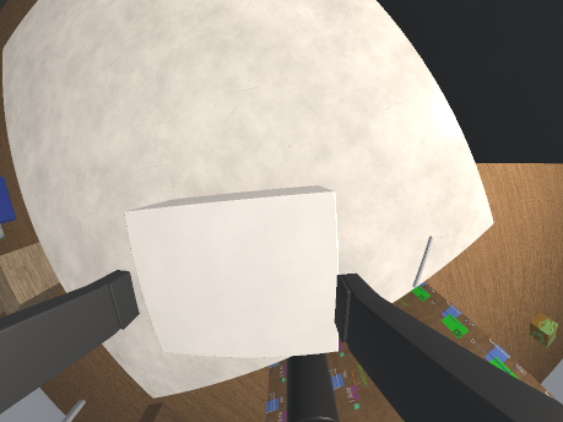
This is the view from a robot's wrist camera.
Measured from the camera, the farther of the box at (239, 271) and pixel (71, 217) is pixel (71, 217).
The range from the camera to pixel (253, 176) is 25 cm.
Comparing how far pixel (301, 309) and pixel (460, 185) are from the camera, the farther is pixel (460, 185).
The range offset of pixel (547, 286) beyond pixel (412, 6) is 86 cm.
